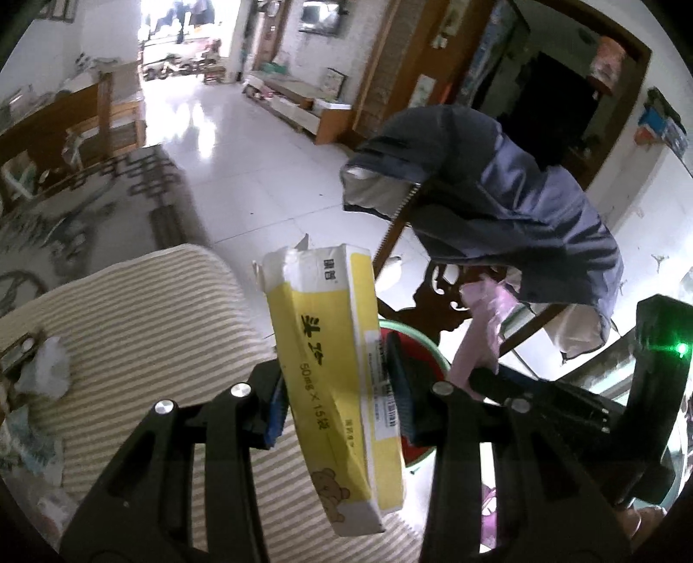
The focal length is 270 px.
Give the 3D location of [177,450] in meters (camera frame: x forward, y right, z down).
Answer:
(0.051, -0.047, 0.051)

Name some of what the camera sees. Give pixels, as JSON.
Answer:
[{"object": "green indicator light", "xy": [682, 349]}]

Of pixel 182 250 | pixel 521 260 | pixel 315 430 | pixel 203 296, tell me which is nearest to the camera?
pixel 315 430

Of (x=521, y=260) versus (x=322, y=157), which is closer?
(x=521, y=260)

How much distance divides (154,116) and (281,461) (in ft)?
11.803

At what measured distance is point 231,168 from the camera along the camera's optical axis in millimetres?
1767

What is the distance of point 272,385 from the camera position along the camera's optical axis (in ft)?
0.277

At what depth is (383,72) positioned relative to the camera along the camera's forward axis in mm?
1799

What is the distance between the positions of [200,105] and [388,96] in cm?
239.0

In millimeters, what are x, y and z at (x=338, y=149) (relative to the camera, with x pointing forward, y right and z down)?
(2366, -58, -1166)

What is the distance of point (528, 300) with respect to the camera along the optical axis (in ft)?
1.100

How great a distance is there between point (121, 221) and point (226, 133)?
2.347m

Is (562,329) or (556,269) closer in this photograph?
(556,269)

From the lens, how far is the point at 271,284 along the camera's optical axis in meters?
0.097

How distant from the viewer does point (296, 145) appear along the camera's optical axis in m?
2.237

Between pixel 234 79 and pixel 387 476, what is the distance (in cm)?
520.5

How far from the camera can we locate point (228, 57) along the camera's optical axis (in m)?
3.111

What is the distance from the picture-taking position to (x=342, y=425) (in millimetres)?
85
